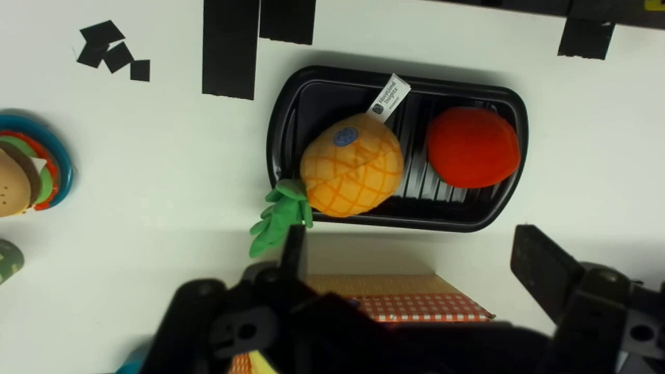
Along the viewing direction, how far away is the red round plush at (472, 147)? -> It's roughly 33.3 cm from the lens.
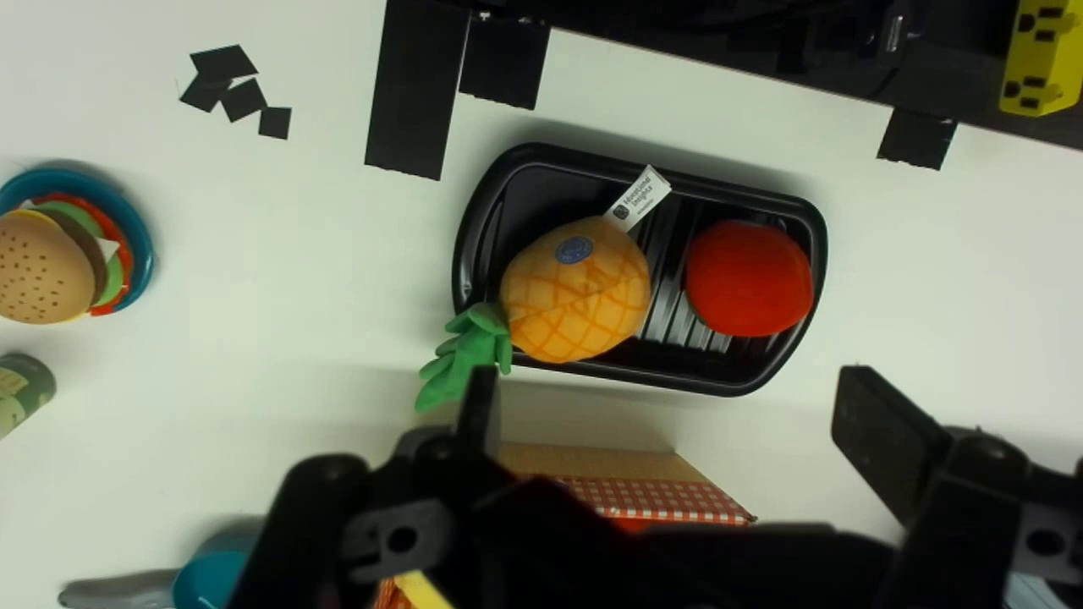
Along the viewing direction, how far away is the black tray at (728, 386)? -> It's roughly 46.3 cm from the lens.
